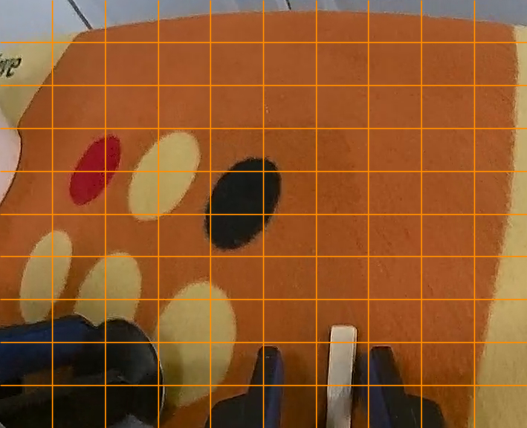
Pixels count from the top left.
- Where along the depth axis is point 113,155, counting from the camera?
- Approximately 20.2 centimetres.
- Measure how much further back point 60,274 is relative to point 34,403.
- Approximately 7.0 centimetres.
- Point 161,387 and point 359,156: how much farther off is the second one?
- Approximately 2.4 centimetres.
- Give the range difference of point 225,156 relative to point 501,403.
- Approximately 7.3 centimetres.
